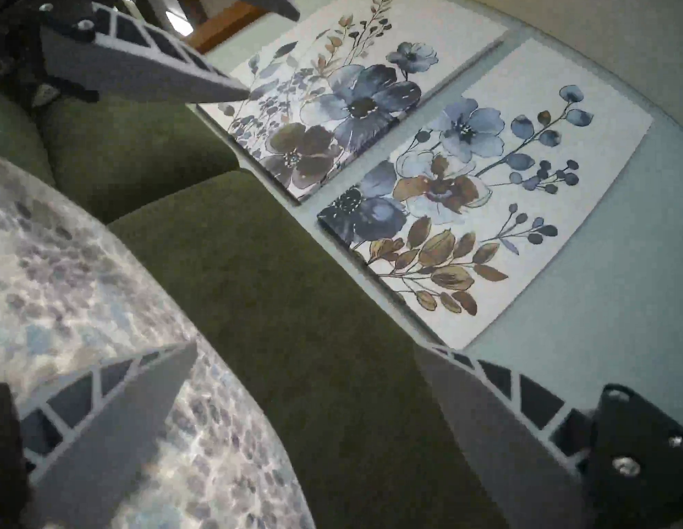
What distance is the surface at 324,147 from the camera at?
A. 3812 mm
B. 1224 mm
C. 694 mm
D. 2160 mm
B. 1224 mm
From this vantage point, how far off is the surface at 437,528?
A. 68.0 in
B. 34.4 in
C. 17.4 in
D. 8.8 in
C. 17.4 in
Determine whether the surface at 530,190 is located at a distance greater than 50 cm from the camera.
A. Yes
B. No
A. Yes
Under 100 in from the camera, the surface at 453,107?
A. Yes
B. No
A. Yes
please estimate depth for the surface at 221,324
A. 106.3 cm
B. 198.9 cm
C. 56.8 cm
C. 56.8 cm
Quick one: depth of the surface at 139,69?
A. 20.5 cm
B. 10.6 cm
B. 10.6 cm
